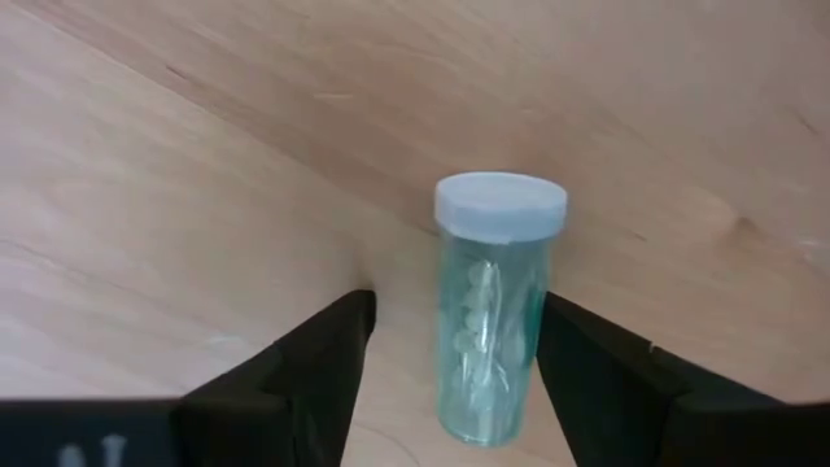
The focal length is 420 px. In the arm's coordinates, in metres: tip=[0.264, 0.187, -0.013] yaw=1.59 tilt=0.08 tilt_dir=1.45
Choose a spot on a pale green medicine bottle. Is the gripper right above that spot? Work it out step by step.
Pale green medicine bottle: at (494, 305)
Going straight down, the gripper lands at: (452, 304)
Gap right in the picture ~ 0.008 m
Gap up in the picture ~ 0.005 m
Picture right, in the arm's axes = (cos(yaw), sin(yaw)) = (cos(1.59), sin(1.59)) = (-0.019, 1.000)
Picture up, in the arm's axes = (-sin(yaw), cos(yaw)) = (-1.000, -0.019)
Move = gap right * picture right + gap up * picture up = 0.008 * (-0.019, 1.000) + 0.005 * (-1.000, -0.019) = (-0.005, 0.008) m
New position = tip + move = (0.264, 0.187) + (-0.005, 0.008) = (0.259, 0.195) m
Length of the move = sqrt((-0.005)**2 + 0.008**2) = 0.009 m
Lined up (within 0.02 m)? 0.009 < 0.02, so yes
